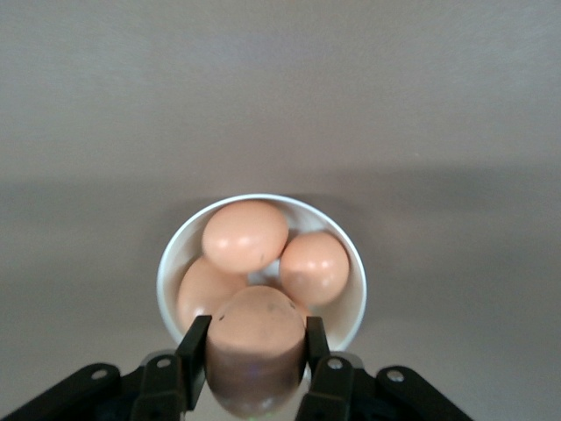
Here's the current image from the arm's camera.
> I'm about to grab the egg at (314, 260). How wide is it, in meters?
0.04 m.
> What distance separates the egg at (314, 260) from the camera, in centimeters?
19 cm.
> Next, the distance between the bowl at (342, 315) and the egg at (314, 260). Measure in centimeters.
4 cm.
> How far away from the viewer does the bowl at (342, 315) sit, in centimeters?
21 cm.
